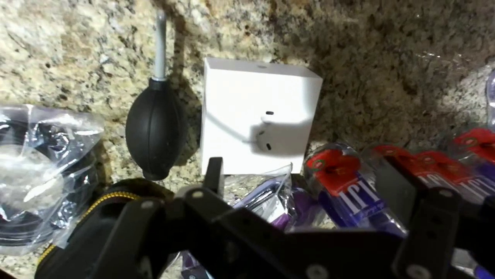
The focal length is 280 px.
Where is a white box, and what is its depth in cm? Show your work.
Pixel: (255, 112)
Edges: (201, 115), (313, 120)
Apparent size = √((313 - 201)² + (120 - 115)²) = 112 px
Actual size ≈ 10.3 cm
Distance from the camera = focal length × actual size / apparent size = 280 × 10.3 / 112 = 25.8 cm
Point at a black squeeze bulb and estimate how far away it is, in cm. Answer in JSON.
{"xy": [154, 128], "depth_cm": 23.8}
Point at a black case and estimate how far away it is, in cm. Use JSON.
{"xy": [81, 252], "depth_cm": 26.4}
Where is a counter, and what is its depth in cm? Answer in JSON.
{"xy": [367, 50], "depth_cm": 29.8}
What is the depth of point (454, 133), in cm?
37.9
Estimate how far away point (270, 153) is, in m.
0.273
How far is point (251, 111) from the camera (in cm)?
24.8
